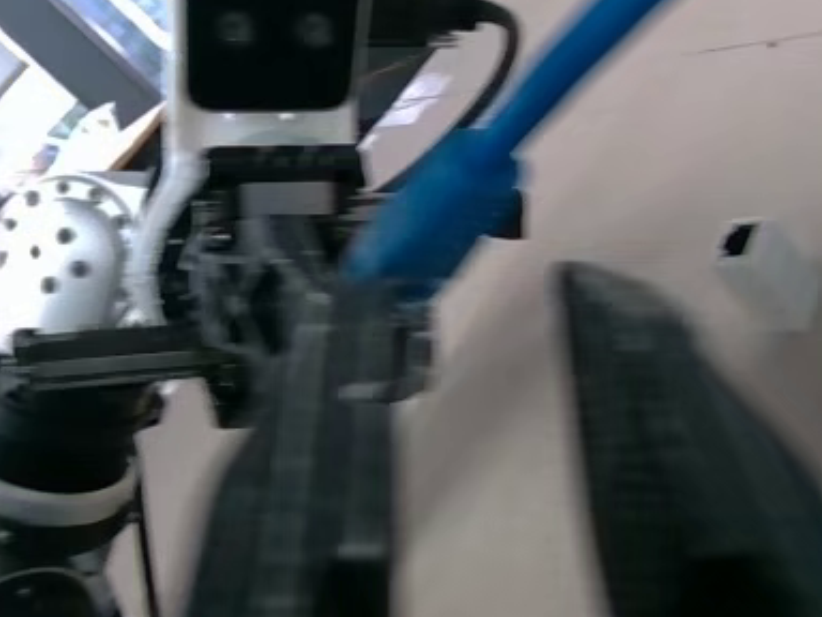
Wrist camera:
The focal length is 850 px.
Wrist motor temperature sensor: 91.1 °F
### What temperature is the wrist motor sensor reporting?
The wrist motor sensor is reporting 91.1 °F.

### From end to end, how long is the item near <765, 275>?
3.6 cm

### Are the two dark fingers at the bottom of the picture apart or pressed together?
Apart, with a gap between them.

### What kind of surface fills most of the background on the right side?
It is a plain, pale beige or pinkish surface.

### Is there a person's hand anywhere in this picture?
No, there is no hand in view.

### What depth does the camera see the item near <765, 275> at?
25.2 cm

